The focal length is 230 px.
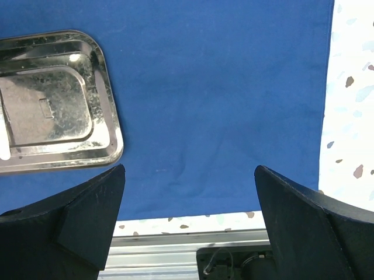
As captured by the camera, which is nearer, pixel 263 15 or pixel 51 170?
pixel 263 15

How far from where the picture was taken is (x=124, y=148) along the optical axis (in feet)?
0.990

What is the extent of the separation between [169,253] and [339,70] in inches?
13.81

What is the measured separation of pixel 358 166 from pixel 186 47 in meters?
0.269

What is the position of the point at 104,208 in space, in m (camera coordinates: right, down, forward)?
(-0.044, 0.033, 0.115)

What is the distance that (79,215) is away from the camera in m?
0.090

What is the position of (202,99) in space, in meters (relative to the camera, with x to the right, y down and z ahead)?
(0.013, -0.052, 0.273)

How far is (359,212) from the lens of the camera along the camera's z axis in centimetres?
7.2

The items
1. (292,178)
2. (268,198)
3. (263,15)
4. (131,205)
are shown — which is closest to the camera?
(268,198)

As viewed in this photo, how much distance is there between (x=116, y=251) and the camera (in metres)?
0.376

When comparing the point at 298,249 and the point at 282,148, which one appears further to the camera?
the point at 282,148

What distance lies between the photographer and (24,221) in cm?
6.1

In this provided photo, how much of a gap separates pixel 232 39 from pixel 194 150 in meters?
0.138

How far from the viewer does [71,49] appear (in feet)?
0.848

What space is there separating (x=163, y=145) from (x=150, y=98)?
6.3cm

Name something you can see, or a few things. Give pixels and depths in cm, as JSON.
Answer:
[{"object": "cloth", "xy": [223, 87], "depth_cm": 26.6}]

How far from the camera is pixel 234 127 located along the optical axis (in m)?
0.283

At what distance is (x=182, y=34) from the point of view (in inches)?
9.69
